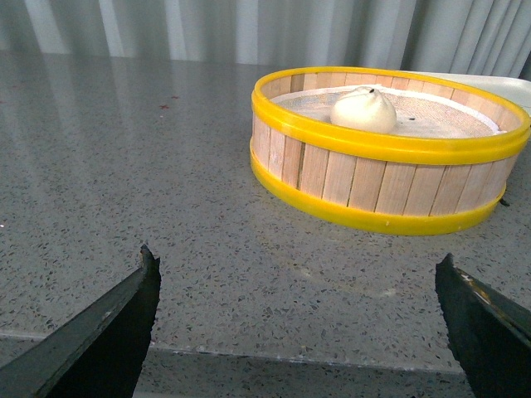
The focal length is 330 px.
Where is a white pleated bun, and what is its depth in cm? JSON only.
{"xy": [363, 109], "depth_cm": 28.0}
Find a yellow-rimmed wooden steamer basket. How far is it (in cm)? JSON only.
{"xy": [390, 187], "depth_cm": 20.5}
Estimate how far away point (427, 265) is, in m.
0.199
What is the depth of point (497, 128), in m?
0.286
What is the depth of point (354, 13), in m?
0.684
